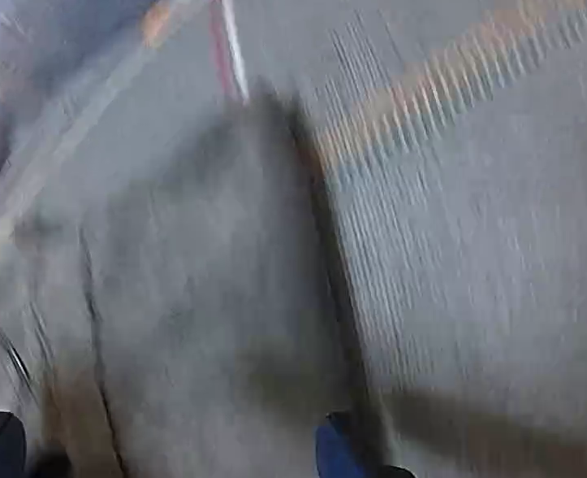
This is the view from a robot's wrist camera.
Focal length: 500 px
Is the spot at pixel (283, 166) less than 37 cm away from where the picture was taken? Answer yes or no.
yes
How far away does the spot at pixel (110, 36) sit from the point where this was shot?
~41.2 cm
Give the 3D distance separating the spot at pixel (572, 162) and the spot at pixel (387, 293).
~6.5 cm
